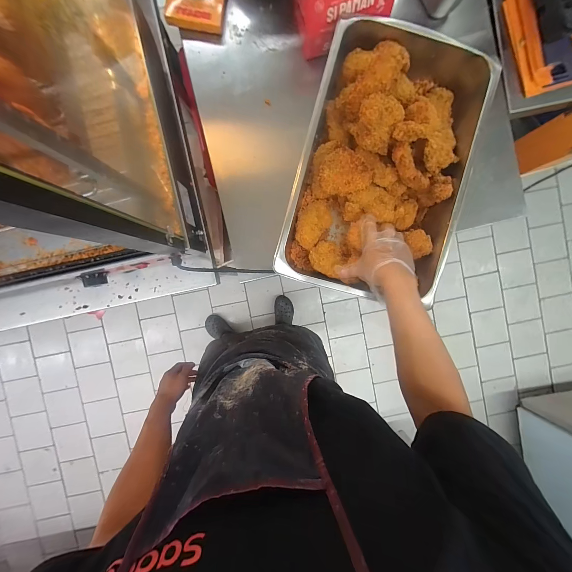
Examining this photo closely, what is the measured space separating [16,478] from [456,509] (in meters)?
2.141

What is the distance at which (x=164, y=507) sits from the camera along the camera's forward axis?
231 mm

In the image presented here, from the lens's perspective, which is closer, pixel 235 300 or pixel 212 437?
pixel 212 437

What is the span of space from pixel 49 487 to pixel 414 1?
7.785 ft

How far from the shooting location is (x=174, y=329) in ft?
4.486

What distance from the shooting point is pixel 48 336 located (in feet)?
4.303

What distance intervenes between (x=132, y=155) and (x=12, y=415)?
1.683 m

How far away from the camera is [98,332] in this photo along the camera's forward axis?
4.314ft

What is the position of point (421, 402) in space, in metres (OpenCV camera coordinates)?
(0.198, 0.171, 0.375)

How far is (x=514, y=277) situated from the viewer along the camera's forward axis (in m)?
1.383

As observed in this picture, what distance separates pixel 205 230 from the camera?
597 mm

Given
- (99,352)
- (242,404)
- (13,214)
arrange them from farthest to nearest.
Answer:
1. (99,352)
2. (242,404)
3. (13,214)

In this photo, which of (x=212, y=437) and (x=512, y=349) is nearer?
(x=212, y=437)

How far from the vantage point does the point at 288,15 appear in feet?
1.904

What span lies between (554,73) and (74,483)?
2404mm

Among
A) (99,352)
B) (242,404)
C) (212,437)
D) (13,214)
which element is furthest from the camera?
(99,352)

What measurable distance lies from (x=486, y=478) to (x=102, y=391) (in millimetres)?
1660

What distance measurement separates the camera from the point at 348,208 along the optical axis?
1.773ft

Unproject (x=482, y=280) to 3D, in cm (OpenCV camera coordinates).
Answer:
(105.1, -2.7, 136.9)

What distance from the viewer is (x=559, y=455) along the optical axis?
44.09 inches

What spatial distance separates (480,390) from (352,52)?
1663 millimetres

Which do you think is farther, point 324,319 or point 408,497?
point 324,319

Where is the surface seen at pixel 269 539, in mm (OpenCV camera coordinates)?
(-20, 311, 314)
